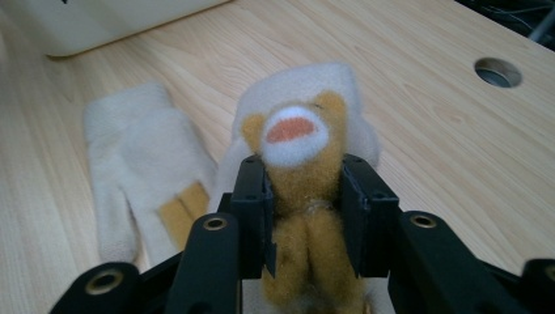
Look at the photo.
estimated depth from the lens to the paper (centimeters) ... paper not found
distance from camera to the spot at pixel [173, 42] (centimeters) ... 33.5
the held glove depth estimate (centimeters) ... 8.3
